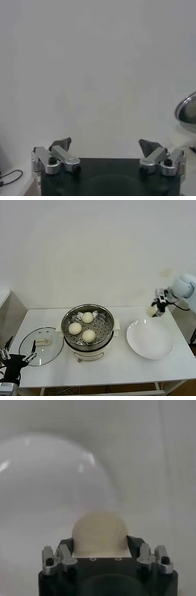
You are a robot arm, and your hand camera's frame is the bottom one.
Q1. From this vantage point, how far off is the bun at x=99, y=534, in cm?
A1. The range from the camera to the bun at x=99, y=534 is 23 centimeters.

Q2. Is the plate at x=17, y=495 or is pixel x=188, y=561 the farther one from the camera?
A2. Comparing pixel x=188, y=561 and the plate at x=17, y=495, the more distant object is pixel x=188, y=561.

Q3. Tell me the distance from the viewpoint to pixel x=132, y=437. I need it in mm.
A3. The distance from the camera to pixel x=132, y=437 is 442 millimeters.

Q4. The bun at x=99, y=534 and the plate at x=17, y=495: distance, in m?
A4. From the bun at x=99, y=534 to the plate at x=17, y=495 it is 0.20 meters.

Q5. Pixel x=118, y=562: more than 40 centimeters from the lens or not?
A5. No

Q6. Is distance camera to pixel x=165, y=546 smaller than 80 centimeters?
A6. Yes

